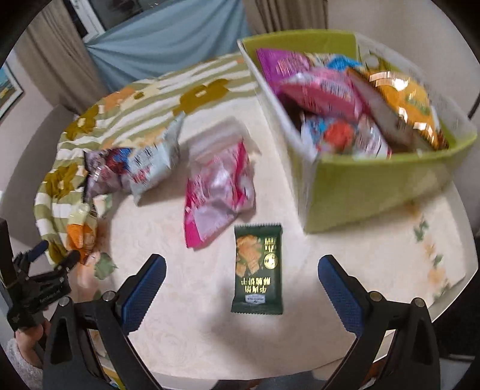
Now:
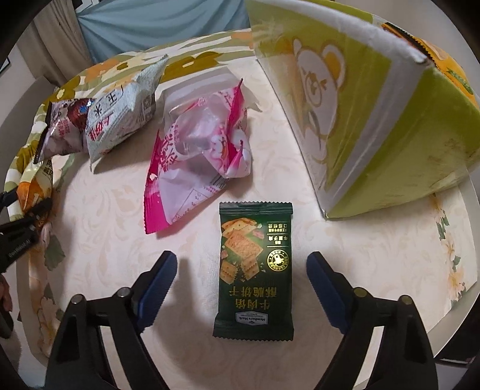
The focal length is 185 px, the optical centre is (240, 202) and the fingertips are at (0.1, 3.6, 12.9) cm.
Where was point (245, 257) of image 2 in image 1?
[250, 259]
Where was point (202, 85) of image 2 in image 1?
[215, 139]
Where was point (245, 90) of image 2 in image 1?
[247, 142]
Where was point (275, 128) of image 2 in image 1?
[271, 167]
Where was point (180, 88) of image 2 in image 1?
[199, 140]
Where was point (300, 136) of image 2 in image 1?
[287, 175]
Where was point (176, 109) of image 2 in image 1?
[198, 159]
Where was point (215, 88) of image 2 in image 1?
[225, 144]
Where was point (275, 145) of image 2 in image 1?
[271, 181]
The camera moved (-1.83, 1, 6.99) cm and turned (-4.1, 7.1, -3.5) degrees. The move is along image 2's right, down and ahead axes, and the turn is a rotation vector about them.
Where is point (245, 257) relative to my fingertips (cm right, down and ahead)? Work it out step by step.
Same point in image 1: (250, 259)
Lens distortion: small
Without the rotation = (250, 259) rotated by (4.1, -7.1, 3.5) degrees = (224, 245)
Parallax in x = 224 − 245 = -21 px
Pixels from centre = 224 − 240 = -16 px
Depth = (focal length × move right − pixels from centre × move ahead) ÷ parallax = (185 × (-1.83) − (-16) × 6.99) ÷ (-21) = (-338.55 − (-111.84)) ÷ (-21) = -226.71 ÷ (-21) = 10.8 cm
Right of the camera = (x − centre x) × depth ÷ focal length = (245 − 240) × 10.8 ÷ 185 = 0.3 cm
Down from the camera = (y − centre y) × depth ÷ focal length = (257 − 202) × 10.8 ÷ 185 = 3.2 cm
From the fingertips = (right, down, depth) − fingertips = (0.3, 3.2, 10.8) − (0.1, 3.6, 12.9) = (0.2, -0.4, -2.1) cm
Between the fingers? yes
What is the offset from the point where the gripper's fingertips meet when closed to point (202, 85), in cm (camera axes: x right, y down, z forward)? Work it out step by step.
Same point in image 1: (215, 139)
Lens distortion: too large to triangulate
Depth ≈ 15.4 cm
Right of the camera ≈ -3.9 cm
Down from the camera ≈ -11.7 cm
From the fingertips = (right, down, depth) − fingertips = (-3.9, -11.7, 15.4) − (0.1, 3.6, 12.9) = (-4.0, -15.3, 2.5) cm
Between the fingers? no
